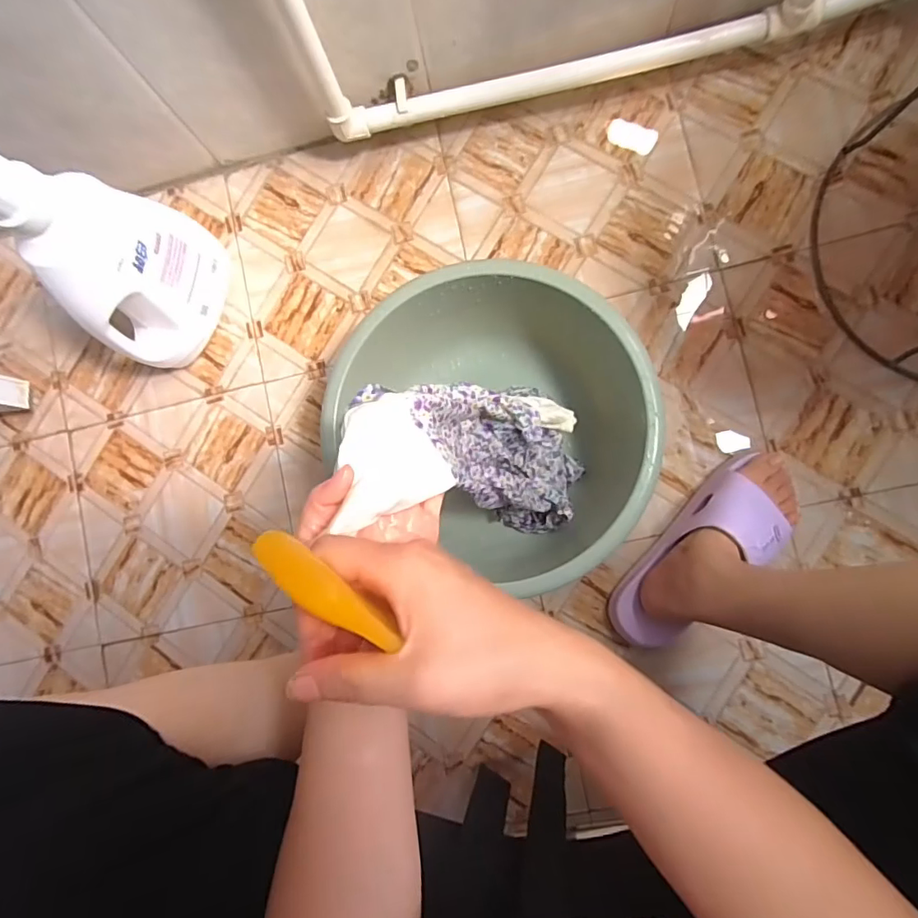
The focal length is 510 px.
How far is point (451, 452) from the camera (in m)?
0.431
